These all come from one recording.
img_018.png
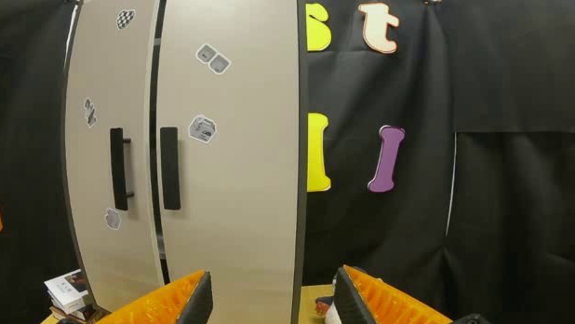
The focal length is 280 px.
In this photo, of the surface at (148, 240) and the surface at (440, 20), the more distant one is the surface at (440, 20).
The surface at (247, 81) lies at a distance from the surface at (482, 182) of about 1030 mm.
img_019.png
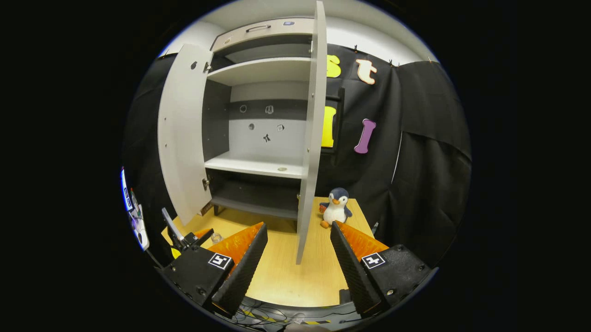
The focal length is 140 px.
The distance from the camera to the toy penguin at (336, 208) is 614 mm.
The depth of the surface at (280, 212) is 545 mm.
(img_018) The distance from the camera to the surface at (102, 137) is 423 mm.
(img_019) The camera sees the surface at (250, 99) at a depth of 584 mm.
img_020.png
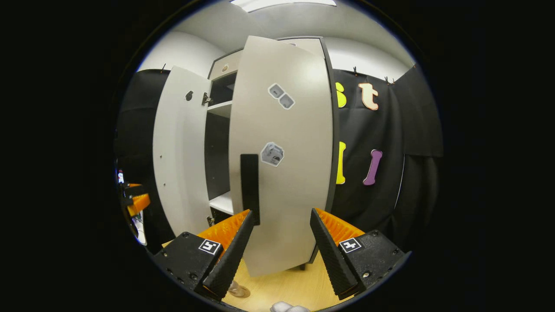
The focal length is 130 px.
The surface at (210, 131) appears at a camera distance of 500 mm.
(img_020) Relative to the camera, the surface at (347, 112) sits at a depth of 722 mm.
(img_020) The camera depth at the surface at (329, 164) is 310 mm.
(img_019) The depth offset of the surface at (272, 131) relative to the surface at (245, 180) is -133 mm.
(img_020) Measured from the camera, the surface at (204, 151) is 487 mm away.
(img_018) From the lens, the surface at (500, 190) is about 833 mm away.
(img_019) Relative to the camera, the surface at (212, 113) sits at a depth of 509 mm.
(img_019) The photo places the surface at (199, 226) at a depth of 551 mm.
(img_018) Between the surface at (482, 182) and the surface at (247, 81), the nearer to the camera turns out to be the surface at (247, 81).
